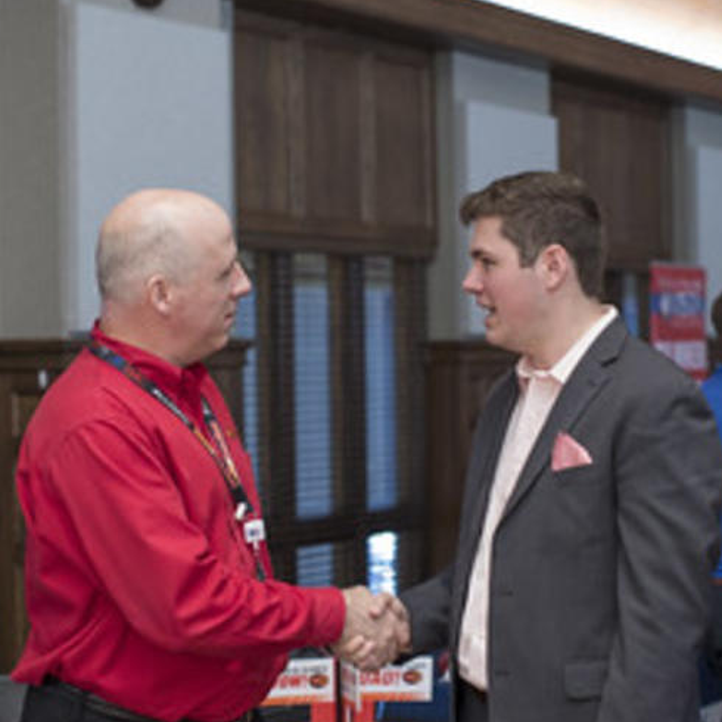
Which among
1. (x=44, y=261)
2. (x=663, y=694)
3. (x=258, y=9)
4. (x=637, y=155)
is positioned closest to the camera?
(x=663, y=694)

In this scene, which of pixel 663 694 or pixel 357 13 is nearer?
pixel 663 694

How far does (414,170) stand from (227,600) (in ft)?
17.1

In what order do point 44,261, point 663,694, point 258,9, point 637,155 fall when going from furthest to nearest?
point 637,155 → point 258,9 → point 44,261 → point 663,694

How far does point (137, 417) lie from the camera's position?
238 centimetres

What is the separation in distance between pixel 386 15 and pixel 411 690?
3886 millimetres

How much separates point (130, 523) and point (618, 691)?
762 mm

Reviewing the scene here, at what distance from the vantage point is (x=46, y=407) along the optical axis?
2.46 metres

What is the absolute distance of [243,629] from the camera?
2352 millimetres

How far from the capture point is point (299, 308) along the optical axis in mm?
6935

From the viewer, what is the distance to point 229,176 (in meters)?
5.92

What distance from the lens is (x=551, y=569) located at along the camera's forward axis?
236 centimetres

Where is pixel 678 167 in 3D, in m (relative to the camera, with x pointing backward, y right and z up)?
(-9.25, 1.90, 1.16)

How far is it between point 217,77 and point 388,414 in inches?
84.0

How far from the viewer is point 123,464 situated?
7.60 feet

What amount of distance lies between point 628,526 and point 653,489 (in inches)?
2.7

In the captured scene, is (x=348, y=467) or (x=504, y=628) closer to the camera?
(x=504, y=628)

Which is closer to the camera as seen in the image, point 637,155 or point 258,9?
point 258,9

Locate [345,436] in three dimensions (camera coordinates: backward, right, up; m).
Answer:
(-7.13, -0.07, -0.35)

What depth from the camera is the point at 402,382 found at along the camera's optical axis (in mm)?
7437

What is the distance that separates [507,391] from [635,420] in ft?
1.27

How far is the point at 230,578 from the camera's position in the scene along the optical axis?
7.77 ft

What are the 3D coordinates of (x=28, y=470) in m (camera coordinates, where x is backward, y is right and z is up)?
(-2.45, -0.53, -0.17)
